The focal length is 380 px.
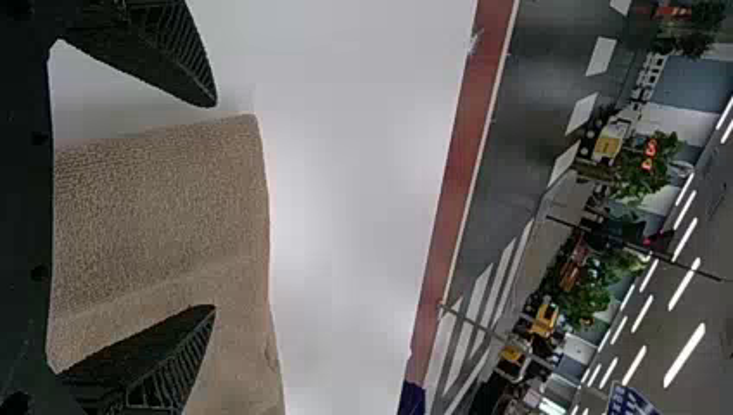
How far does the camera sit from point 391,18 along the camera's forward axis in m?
0.378

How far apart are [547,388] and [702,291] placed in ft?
14.451

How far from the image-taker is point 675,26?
9.546 m

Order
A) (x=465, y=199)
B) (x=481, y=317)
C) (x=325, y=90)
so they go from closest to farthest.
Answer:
(x=325, y=90), (x=465, y=199), (x=481, y=317)

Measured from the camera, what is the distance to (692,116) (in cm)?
876.0

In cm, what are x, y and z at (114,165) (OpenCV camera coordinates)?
(-14.7, -2.4, 21.7)

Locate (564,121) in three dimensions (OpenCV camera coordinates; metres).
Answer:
(2.775, -1.179, 5.224)

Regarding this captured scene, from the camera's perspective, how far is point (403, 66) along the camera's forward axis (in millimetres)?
427

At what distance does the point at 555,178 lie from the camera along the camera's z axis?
628.2 cm

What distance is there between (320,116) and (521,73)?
3341mm

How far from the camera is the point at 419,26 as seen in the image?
16.57 inches

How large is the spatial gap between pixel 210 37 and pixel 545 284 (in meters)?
10.153

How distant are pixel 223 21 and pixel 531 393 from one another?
10048 mm

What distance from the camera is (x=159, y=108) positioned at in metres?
0.236

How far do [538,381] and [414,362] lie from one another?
631.4cm

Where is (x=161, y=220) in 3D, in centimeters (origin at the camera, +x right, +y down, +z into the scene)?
(-13.6, 1.0, 24.7)

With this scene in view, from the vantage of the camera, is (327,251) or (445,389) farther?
(445,389)

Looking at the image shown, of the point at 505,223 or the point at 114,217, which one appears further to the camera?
the point at 505,223

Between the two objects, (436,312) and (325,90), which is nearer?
(325,90)

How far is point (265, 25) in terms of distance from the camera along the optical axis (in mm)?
271

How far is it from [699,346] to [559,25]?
182.56 inches

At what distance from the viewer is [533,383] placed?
8522mm

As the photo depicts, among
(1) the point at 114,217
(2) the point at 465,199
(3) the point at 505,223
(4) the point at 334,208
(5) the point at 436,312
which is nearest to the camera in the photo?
(1) the point at 114,217
